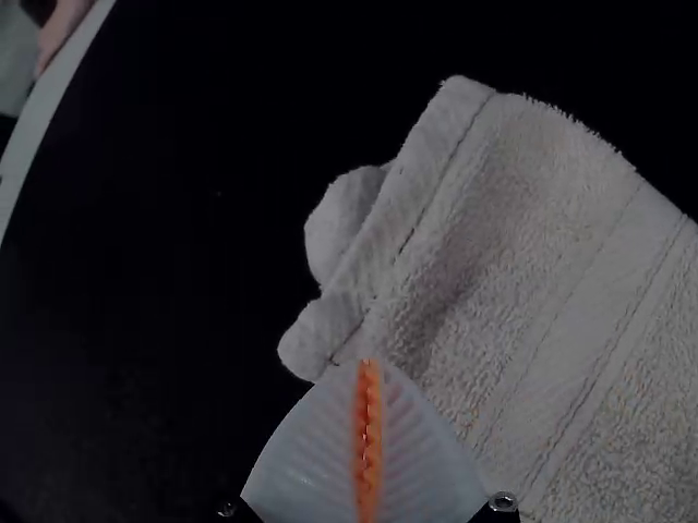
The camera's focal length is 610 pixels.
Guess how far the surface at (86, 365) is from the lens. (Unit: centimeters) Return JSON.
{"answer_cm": 32.1}

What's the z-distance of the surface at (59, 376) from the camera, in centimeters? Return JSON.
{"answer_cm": 33.8}

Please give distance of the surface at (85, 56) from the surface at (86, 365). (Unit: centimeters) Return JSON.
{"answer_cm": 34.6}

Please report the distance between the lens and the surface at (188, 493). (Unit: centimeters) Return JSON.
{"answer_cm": 24.6}

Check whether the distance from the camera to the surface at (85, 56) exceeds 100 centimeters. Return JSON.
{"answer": false}

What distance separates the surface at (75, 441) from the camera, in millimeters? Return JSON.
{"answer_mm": 308}

